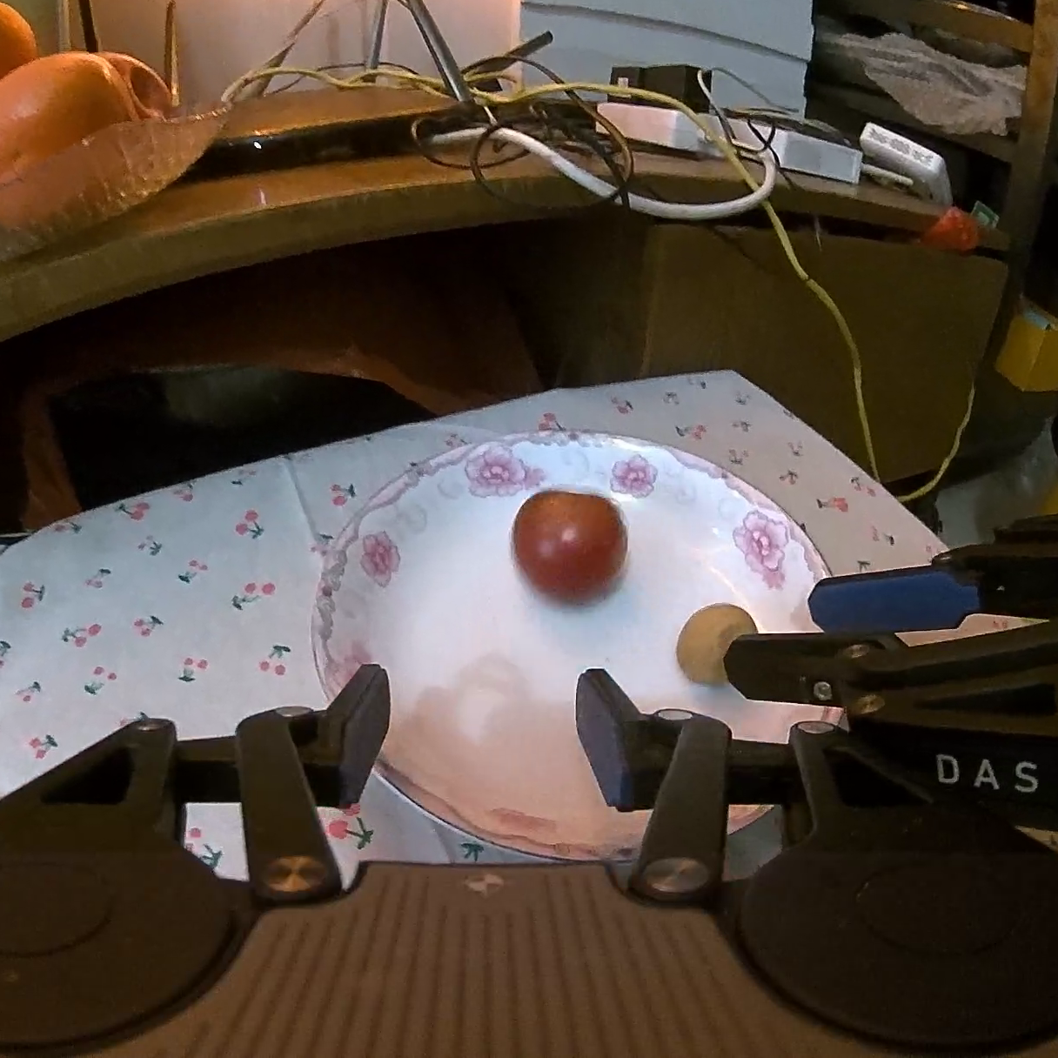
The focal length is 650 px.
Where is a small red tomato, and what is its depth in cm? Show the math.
Location: (567, 537)
Opposite edges: (512, 546), (626, 546)
Size in the image = 626 - 512 = 114 px
True size ≈ 4.0 cm
Depth = focal length × true size / size in the image = 650 × 4.0 / 114 = 22.8 cm
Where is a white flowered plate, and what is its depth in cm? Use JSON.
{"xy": [423, 592], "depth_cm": 24.1}
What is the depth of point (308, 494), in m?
0.299
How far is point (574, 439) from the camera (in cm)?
27.5
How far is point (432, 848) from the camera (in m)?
0.178
